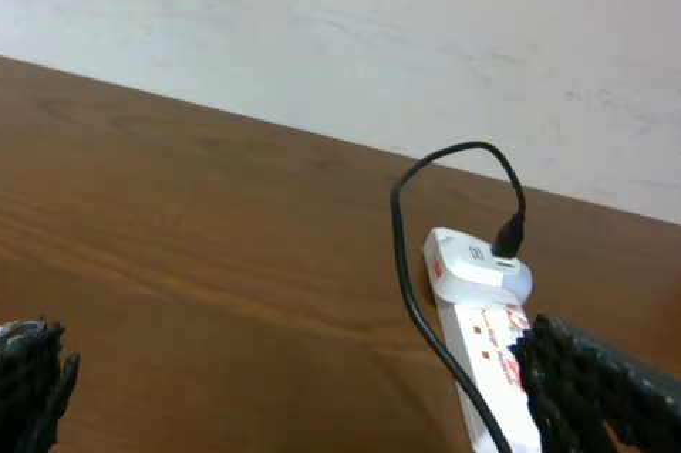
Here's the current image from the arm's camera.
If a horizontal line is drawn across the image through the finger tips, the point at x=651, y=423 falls below it.
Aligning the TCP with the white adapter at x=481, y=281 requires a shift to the right.
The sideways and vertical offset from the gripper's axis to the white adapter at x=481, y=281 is 14 cm to the right and 12 cm down.
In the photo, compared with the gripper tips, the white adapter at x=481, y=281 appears higher.
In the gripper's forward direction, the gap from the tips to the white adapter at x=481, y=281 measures 20 cm.
